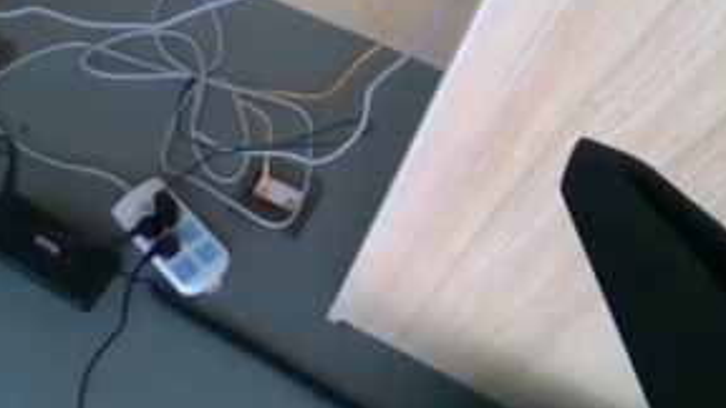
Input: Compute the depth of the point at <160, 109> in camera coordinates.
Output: I'd estimate 117.8 centimetres.
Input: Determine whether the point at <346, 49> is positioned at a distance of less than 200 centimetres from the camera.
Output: yes
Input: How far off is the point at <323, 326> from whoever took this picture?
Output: 110.7 centimetres or so.
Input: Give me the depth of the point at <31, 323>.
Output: Its depth is about 102.2 centimetres.
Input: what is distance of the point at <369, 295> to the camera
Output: Maybe 98.5 centimetres.
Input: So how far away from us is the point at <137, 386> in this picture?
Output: Estimated at 102.1 centimetres.
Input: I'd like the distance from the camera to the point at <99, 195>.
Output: 110.9 centimetres from the camera.
